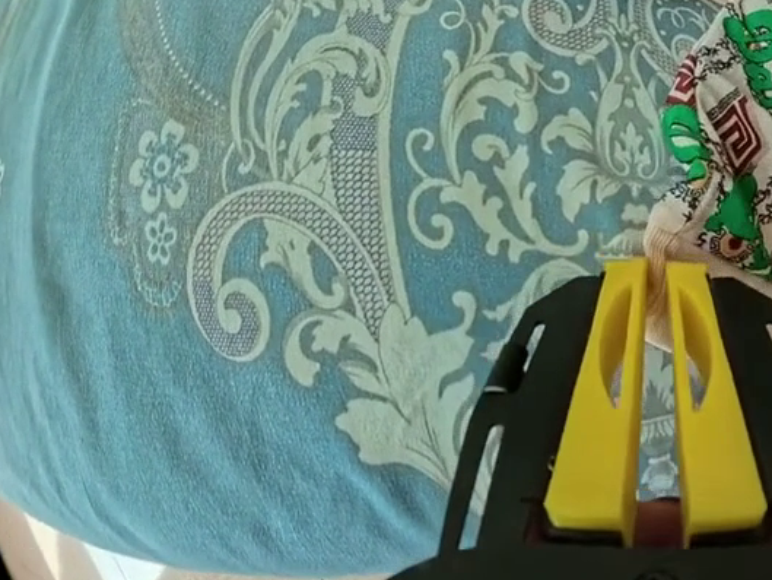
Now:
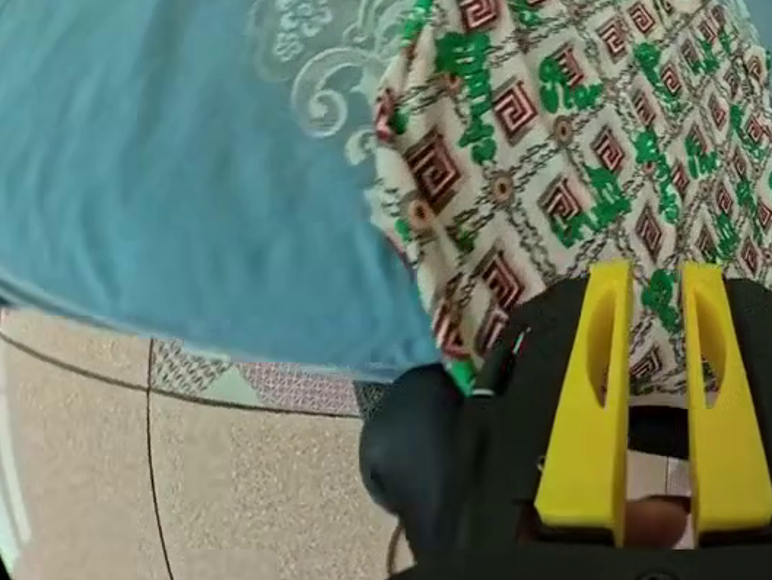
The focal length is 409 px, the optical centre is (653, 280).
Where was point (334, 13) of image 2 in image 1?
[200, 145]
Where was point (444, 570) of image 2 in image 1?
on the gripper
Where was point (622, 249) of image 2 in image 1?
hidden
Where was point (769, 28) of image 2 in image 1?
out of view
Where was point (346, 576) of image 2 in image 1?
hidden
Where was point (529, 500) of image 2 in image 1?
on the gripper
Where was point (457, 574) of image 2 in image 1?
on the gripper
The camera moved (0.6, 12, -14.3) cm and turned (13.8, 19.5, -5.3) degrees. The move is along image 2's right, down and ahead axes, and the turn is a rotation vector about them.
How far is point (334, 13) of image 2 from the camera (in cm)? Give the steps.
In image 1: (200, 145)
Lens distortion: too large to triangulate
Depth ≈ 18.6 cm
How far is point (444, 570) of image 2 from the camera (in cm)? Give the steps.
In image 1: it moves with the camera, so can't triangulate
Depth ≈ 4.7 cm
